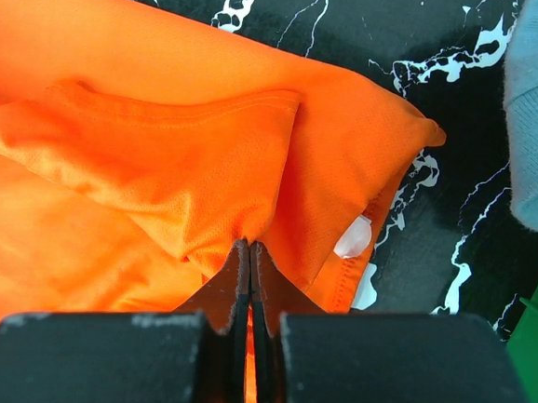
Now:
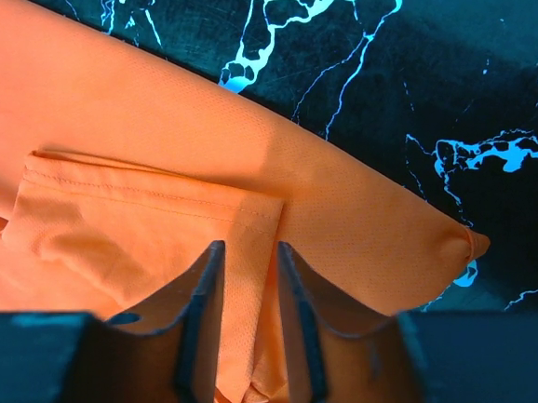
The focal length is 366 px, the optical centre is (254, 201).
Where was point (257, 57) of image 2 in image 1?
[241, 6]
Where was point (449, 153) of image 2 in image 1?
[403, 71]
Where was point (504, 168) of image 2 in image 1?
[448, 79]
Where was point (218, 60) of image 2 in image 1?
[208, 11]
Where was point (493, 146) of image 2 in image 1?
[437, 62]
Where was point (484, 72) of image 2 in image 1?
[421, 3]
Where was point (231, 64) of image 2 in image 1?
[219, 14]
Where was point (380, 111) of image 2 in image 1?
[345, 42]
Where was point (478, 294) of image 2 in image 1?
[443, 191]
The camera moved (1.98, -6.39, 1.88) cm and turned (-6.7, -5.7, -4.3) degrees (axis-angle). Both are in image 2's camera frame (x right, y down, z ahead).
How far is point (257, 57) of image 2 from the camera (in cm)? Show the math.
In image 1: (241, 6)
Lens distortion: small
Corrected for the turn = (241, 6) rotated by (6.7, 5.7, 4.3) degrees = (295, -53)
Shift in y = -53 − 57 = -110 px
Pixels from centre = -53 − 201 = -254 px
Depth = (focal length × move down − pixels from centre × move ahead) ÷ shift = (366 × (-6.39) − (-254) × 1.88) ÷ (-110) = (-2338.74 − (-477.52)) ÷ (-110) = -1861.22 ÷ (-110) = 16.9 cm
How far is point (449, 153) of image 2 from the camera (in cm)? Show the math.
In image 1: (403, 71)
Lens distortion: small
Corrected for the turn = (403, 71) rotated by (6.7, 5.7, 4.3) degrees = (469, 27)
Shift in y = 27 − 153 = -126 px
Pixels from centre = 27 − 201 = -174 px
Depth = (focal length × move down − pixels from centre × move ahead) ÷ shift = (366 × (-6.39) − (-174) × 1.88) ÷ (-126) = (-2338.74 − (-327.12)) ÷ (-126) = -2011.62 ÷ (-126) = 16.0 cm
